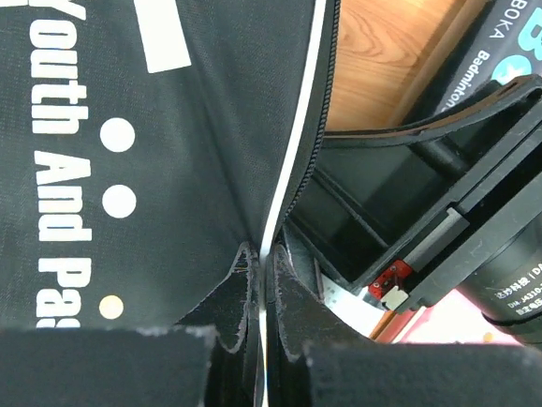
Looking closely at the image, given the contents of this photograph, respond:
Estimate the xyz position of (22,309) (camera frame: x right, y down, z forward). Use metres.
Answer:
(-0.096, 0.041, 0.155)

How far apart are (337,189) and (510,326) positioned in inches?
3.47

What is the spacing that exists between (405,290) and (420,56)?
19.9 cm

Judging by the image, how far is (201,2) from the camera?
0.137 m

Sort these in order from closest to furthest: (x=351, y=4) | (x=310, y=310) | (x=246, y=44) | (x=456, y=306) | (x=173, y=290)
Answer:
(x=310, y=310) → (x=246, y=44) → (x=173, y=290) → (x=351, y=4) → (x=456, y=306)

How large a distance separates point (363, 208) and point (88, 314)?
0.381 ft

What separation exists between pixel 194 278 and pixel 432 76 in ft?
0.733

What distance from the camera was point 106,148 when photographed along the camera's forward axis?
0.489 ft

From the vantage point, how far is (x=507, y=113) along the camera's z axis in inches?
5.33

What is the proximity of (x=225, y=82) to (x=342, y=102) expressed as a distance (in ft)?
0.524

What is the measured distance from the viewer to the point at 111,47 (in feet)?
0.473

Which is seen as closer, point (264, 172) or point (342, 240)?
point (264, 172)

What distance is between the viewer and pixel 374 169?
0.529 feet

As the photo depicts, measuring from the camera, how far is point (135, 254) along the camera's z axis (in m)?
0.152

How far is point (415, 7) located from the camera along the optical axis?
0.919ft

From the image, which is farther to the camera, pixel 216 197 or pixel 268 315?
pixel 216 197

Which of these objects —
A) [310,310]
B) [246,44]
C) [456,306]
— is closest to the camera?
[310,310]

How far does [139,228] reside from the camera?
151 mm

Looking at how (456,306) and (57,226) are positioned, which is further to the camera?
(456,306)

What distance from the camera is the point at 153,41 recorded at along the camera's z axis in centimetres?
14.3

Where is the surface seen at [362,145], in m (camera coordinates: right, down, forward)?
(0.036, -0.023, 0.159)

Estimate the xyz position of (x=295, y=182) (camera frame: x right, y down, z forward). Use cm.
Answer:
(0.8, -0.7, 12.9)

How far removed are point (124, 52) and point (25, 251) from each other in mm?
84
